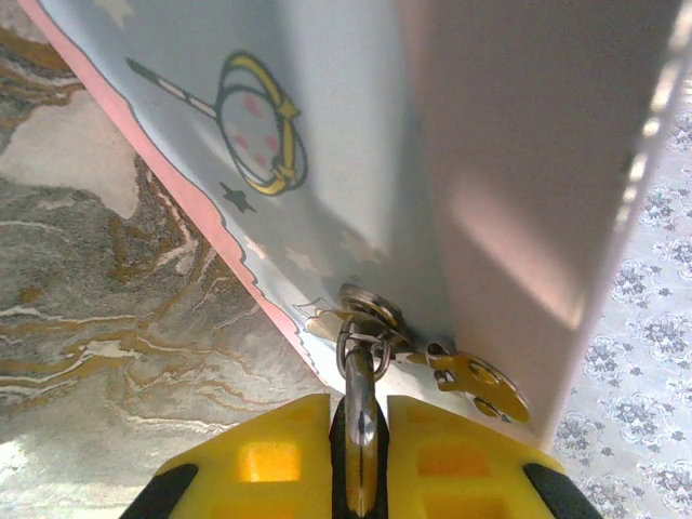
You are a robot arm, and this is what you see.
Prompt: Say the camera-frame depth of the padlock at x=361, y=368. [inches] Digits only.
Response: 3.0

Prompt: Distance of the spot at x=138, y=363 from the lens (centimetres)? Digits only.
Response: 8.8

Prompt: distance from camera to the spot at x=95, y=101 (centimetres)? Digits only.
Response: 6.7

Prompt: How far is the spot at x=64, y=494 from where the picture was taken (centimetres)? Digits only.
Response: 8.3

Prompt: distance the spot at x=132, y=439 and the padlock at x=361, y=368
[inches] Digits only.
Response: 2.2

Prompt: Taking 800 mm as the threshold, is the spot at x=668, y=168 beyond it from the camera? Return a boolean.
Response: False

